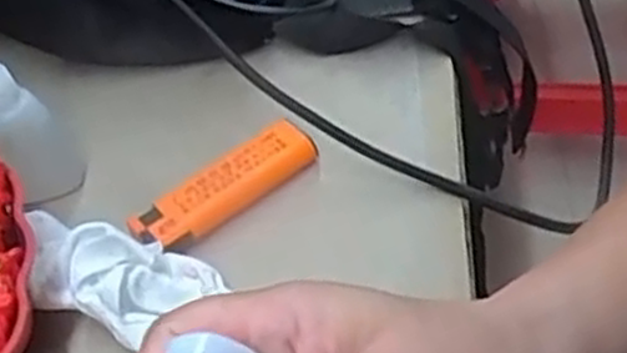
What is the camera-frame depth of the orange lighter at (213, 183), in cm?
37.8
